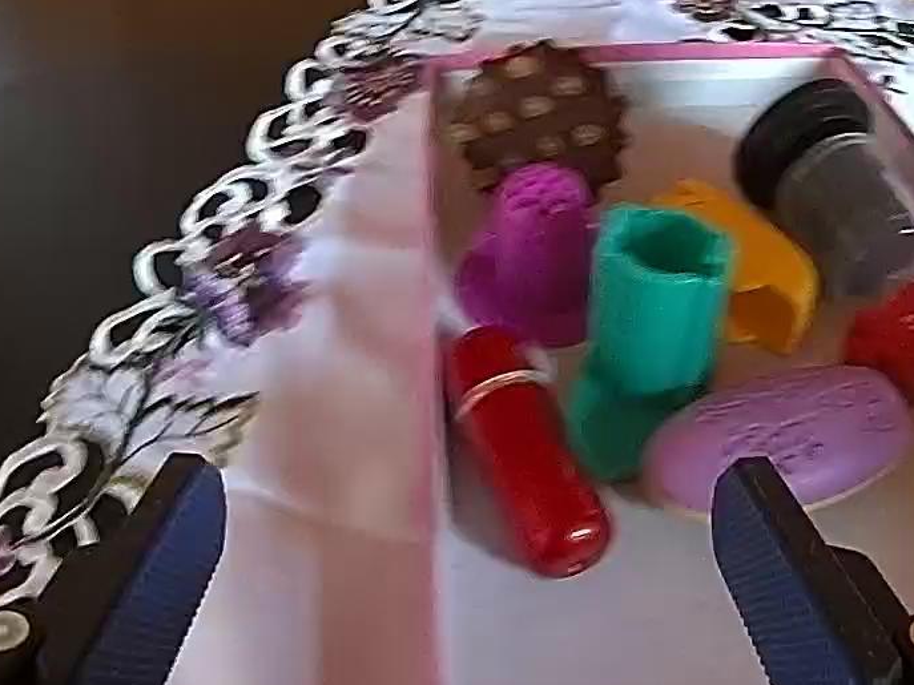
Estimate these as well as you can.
Operator: If the camera pans right, does the red gear leave the frame earlier or later than whatever is at the centre right now?
[a] later [b] earlier
Robot: a
Operator: For the grey jar to be deleted by the crop, which half of the frame should be trimmed off, right or left?
[a] left [b] right
Robot: b
Operator: To avoid crossing, the arm entering from the image's left edge should take which object, the brown disc or the red gear?
[a] the red gear [b] the brown disc
Robot: b
Operator: From the camera's perspective, is 'to the right of the red cylinder at (x=520, y=462)' a wrong description of where the grey jar is?
[a] no [b] yes
Robot: a
Operator: With a dark bar growing down from the image's top, would the red gear stay uncovered longer than the brown disc?
[a] yes [b] no
Robot: a
